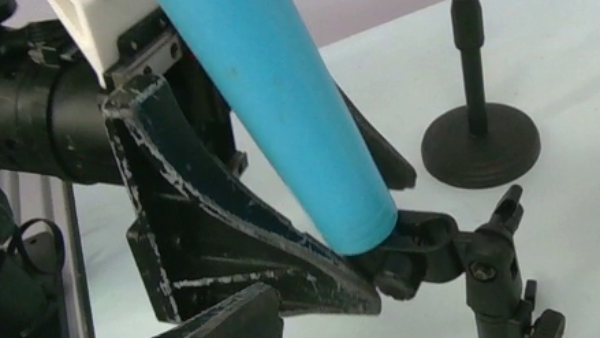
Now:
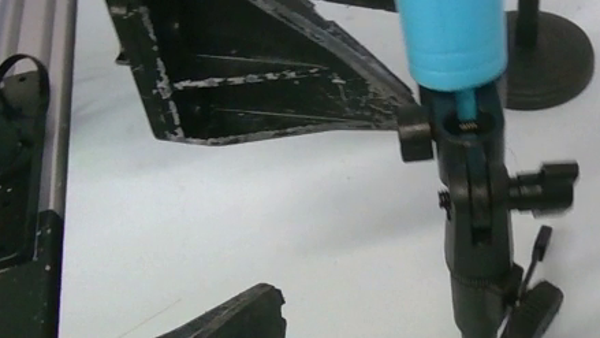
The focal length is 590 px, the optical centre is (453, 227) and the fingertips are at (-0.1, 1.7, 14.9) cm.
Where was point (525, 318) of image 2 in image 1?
out of view
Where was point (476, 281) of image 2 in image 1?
[494, 318]
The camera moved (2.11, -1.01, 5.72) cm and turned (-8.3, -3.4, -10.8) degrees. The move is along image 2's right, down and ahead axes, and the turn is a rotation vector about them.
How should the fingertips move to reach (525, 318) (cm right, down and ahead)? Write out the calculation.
Match in image 1: out of view, so can't triangulate
Estimated depth ≈ 18.4 cm
Right of the camera = (x − centre x) × depth / focal length = (525 − 453) × 18.4 / 590 = 2.2 cm
Down from the camera = (y − centre y) × depth / focal length = (318 − 227) × 18.4 / 590 = 2.8 cm
Offset = (right, down, depth) − fingertips = (2.2, 2.8, 18.4) − (-0.1, 1.7, 14.9) = (2.3, 1.1, 3.5) cm
Between the fingers? no
